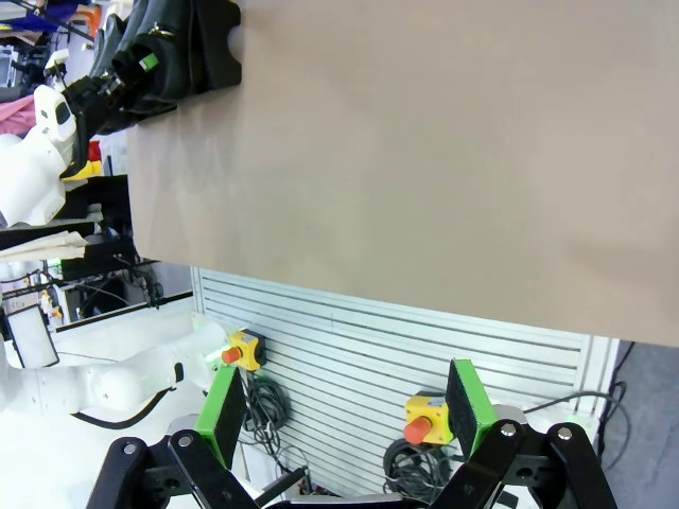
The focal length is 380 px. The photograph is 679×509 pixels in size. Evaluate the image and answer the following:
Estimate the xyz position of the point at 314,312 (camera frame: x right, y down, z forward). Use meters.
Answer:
(-0.051, 0.105, 0.803)

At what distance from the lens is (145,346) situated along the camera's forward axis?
1134 millimetres

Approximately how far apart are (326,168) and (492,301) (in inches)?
11.48

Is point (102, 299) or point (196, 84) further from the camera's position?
point (102, 299)

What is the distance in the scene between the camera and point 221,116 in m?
0.660

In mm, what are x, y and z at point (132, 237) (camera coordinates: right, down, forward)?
(-1699, -205, 2861)

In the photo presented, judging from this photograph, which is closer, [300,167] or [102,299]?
[300,167]

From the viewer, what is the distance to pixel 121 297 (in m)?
3.128

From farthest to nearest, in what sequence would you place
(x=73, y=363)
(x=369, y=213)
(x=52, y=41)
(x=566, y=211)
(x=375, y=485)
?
(x=52, y=41) > (x=73, y=363) > (x=375, y=485) > (x=369, y=213) > (x=566, y=211)

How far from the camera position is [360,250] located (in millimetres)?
537

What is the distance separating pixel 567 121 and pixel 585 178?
0.064 meters

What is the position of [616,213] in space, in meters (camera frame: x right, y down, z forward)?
(0.290, -0.050, 0.326)

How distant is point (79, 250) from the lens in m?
1.650

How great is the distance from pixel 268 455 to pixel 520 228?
95.9 cm

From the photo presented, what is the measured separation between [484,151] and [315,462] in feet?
2.802

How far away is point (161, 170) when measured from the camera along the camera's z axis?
828 millimetres

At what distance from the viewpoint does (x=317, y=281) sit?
594mm

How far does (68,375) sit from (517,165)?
923 mm

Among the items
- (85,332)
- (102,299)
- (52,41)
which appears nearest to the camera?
(85,332)

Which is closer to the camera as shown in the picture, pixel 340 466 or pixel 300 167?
pixel 300 167

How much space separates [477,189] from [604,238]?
0.510ft

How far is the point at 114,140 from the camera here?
289.2 centimetres

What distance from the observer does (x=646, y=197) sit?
30.2 centimetres
